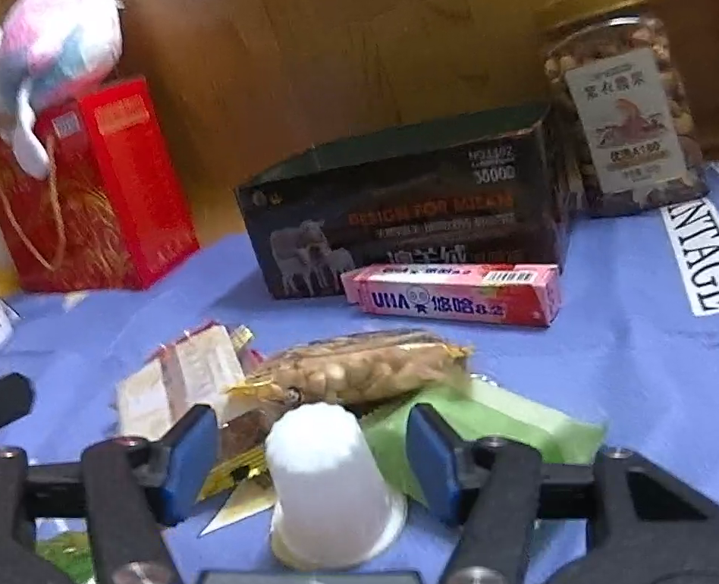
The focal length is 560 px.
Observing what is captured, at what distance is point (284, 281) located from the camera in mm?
387

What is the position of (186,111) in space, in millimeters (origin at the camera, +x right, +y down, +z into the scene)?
(-180, -191, 556)

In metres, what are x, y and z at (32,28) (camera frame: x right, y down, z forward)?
(-0.295, -0.243, 0.412)

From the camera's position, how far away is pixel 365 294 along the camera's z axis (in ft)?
1.084

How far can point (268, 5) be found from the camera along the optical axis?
18.59 inches

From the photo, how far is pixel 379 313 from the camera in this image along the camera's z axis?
0.329 metres

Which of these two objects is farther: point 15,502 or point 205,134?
point 205,134

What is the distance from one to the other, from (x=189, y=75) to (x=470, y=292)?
0.406 meters

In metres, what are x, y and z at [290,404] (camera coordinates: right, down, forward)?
(-0.027, 0.045, 0.219)

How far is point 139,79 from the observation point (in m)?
0.514

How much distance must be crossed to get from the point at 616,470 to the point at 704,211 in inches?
11.30

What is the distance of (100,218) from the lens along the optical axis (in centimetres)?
49.5

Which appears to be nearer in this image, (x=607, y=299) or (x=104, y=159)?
(x=607, y=299)

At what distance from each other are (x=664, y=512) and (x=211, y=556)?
167 mm

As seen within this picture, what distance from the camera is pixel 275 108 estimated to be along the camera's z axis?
1.728 ft

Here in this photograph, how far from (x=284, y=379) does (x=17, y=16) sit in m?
0.465

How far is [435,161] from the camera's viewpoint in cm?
30.6

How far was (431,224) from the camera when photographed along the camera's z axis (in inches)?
12.80

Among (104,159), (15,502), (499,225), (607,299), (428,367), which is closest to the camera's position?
(15,502)

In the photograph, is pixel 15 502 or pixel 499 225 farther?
pixel 499 225

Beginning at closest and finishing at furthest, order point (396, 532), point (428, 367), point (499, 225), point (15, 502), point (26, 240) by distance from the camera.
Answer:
point (15, 502)
point (396, 532)
point (428, 367)
point (499, 225)
point (26, 240)

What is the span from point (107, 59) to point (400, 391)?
0.458m

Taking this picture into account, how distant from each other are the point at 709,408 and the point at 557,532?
7.9cm
